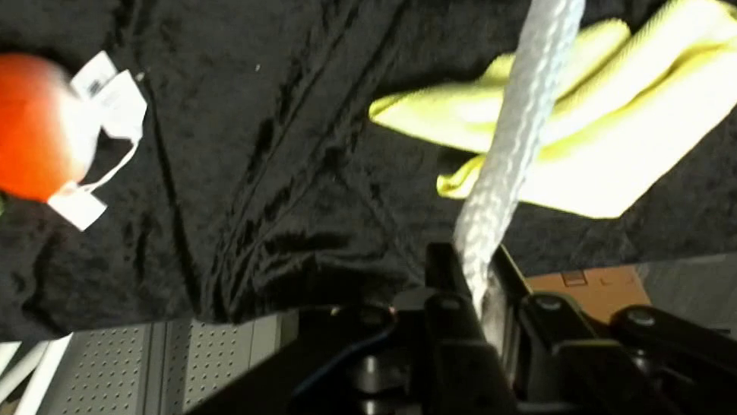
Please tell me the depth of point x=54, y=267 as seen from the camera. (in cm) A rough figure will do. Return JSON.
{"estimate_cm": 48}
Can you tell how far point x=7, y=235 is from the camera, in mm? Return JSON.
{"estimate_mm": 450}
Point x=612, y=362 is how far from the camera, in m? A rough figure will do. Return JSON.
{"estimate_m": 0.10}
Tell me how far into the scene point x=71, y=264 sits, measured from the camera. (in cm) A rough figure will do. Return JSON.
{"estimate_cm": 48}
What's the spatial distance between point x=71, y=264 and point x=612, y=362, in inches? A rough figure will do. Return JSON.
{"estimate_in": 19}
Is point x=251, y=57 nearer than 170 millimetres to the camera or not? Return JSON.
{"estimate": false}
